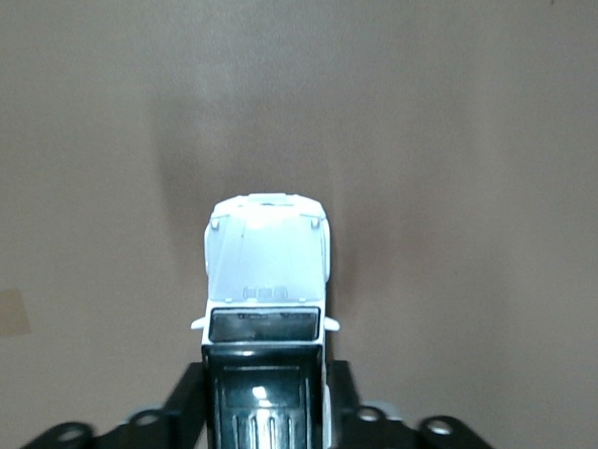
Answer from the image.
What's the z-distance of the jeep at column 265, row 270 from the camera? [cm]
14.9 cm
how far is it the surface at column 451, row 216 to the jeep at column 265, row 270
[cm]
8.8 cm
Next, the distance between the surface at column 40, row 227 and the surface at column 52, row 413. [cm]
9.4 cm
